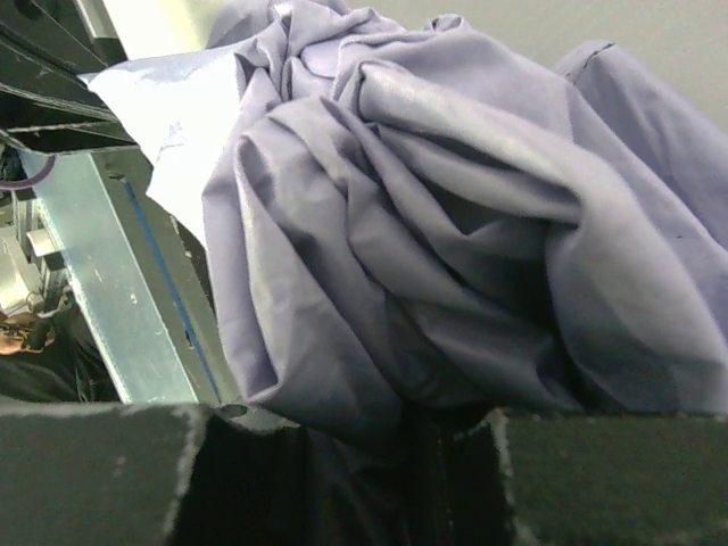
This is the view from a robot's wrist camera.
Input: Please tell me the depth of point (33, 135) as seen from the camera.
Output: 22.2 cm.
Input: closer one? point (664, 24) / point (423, 125)
Output: Point (423, 125).
Input: Who is nearer to the camera, point (543, 55) or point (316, 395)?
Output: Point (316, 395).
Input: Range to point (679, 347)?
Output: 6.8 cm.
Input: I'd like to know the distance between point (316, 395) and point (543, 55).
Output: 12.8 cm.
Input: What's the camera depth reading for point (535, 292)?
Output: 8.0 cm.
Input: Q: distance between point (679, 347) and point (664, 24)?
Output: 9.4 cm.
